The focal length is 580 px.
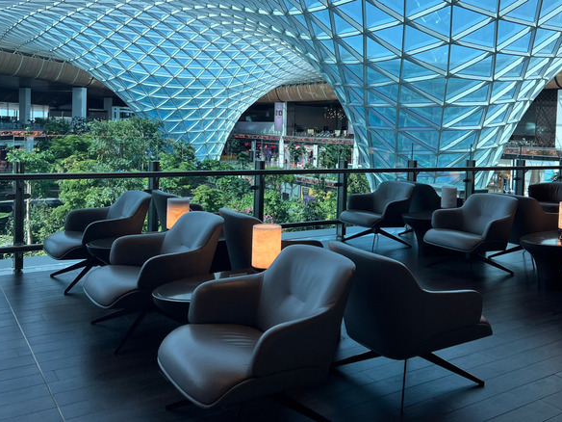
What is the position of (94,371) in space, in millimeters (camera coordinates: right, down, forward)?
(-1250, 1080, 3997)

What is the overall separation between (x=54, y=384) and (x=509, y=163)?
33.9 metres

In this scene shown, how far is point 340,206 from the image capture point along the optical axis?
931cm

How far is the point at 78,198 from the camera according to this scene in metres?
7.87

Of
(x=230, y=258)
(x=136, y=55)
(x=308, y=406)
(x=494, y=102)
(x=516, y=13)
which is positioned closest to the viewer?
(x=308, y=406)

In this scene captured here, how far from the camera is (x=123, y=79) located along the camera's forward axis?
1465 inches

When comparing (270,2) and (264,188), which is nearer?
(264,188)

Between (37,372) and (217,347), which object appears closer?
(217,347)

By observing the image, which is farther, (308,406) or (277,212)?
(277,212)

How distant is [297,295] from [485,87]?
60.8 ft

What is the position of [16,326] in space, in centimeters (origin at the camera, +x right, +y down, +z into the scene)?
(-219, 95, 496)

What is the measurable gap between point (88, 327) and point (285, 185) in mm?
4455

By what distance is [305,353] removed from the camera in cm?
304

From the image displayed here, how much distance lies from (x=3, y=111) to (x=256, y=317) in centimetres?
6083

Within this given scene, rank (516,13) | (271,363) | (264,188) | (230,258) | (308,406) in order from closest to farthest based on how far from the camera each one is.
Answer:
(271,363) → (308,406) → (230,258) → (264,188) → (516,13)

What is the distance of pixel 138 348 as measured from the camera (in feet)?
14.6

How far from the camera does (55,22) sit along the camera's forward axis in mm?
29018

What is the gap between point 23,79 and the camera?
41.4 m

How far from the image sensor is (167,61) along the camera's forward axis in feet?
114

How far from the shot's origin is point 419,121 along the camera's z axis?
21.4 m

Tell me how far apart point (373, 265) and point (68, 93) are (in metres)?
57.2

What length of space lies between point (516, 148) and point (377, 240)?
29789 millimetres

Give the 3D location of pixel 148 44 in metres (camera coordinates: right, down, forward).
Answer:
(-7.27, -9.16, 32.56)
